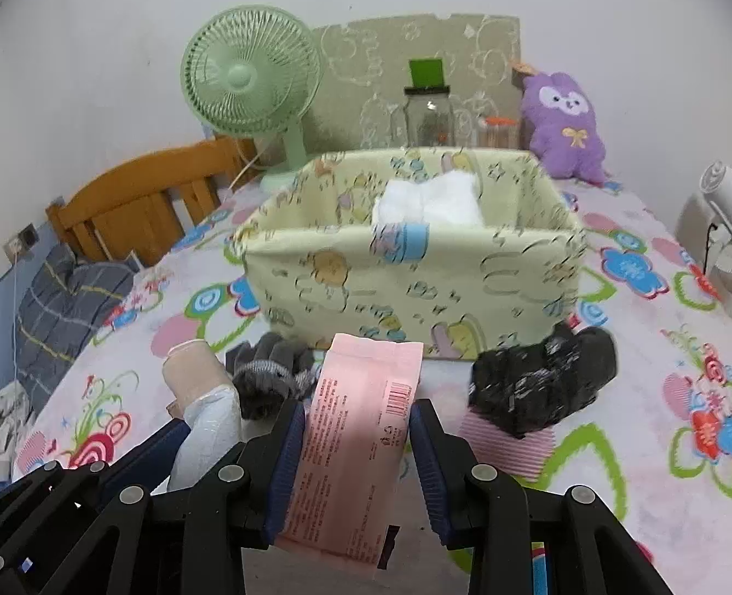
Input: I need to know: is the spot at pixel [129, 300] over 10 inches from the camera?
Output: yes
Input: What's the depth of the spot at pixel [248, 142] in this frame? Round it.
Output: 25 inches
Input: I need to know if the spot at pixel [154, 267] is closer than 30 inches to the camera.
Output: yes
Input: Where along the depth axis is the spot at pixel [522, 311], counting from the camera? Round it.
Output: 7 inches
